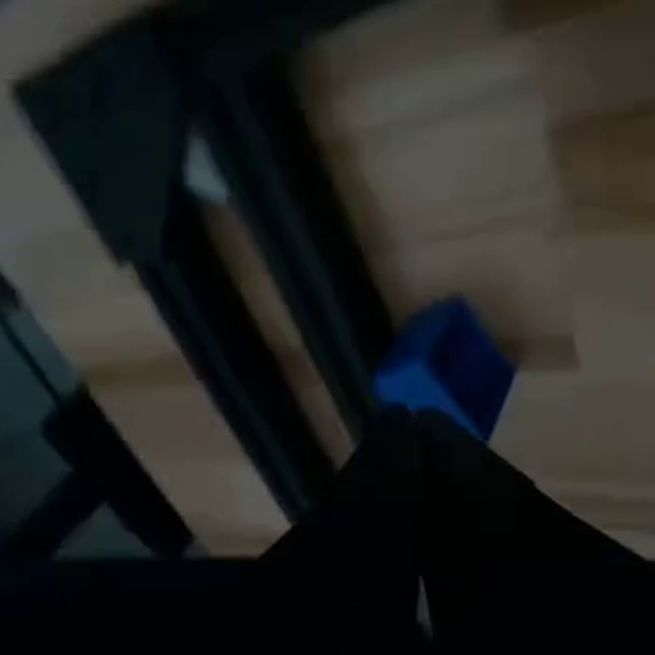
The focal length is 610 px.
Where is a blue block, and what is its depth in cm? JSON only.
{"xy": [447, 367], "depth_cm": 16.3}
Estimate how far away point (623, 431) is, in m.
0.181
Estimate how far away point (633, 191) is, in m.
0.140
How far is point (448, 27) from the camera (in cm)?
13.6
